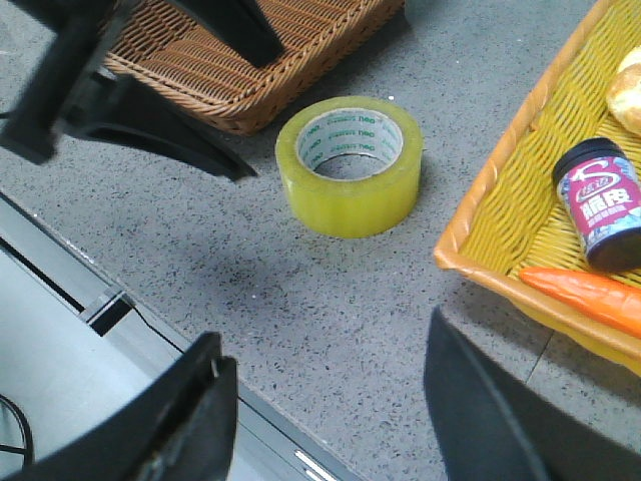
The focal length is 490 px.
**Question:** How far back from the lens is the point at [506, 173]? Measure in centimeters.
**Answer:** 32.5 cm.

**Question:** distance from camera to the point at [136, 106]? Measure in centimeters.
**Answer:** 21.3 cm.

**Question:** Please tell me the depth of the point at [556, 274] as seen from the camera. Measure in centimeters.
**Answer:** 30.4 cm.

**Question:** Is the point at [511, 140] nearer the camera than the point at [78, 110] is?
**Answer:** No.

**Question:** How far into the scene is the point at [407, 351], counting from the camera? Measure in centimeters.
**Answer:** 31.6 cm.

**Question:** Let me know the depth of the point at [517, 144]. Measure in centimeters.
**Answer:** 33.9 cm.

